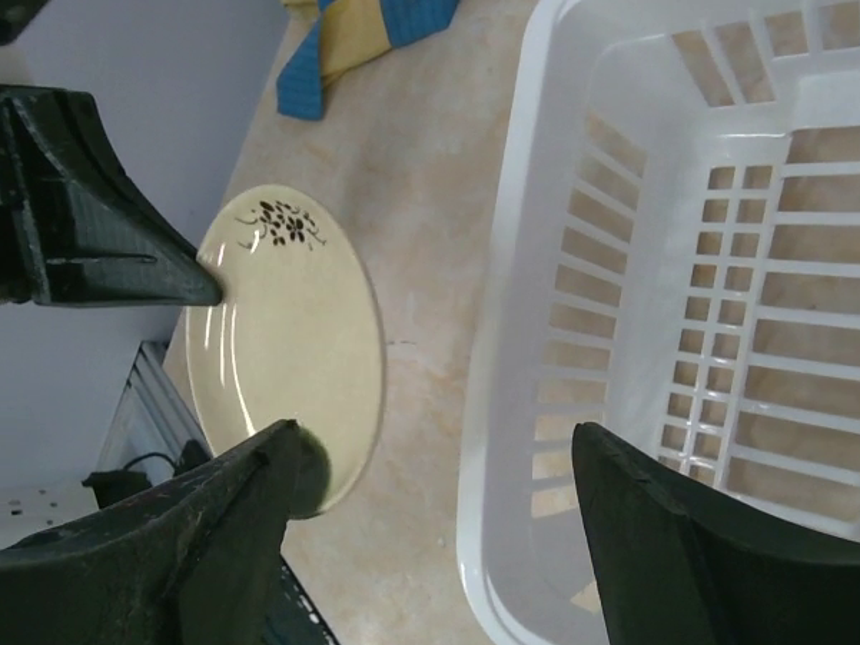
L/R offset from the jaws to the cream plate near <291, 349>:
Left: 7.0 centimeters.
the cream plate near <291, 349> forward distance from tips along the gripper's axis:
8.6 centimeters.
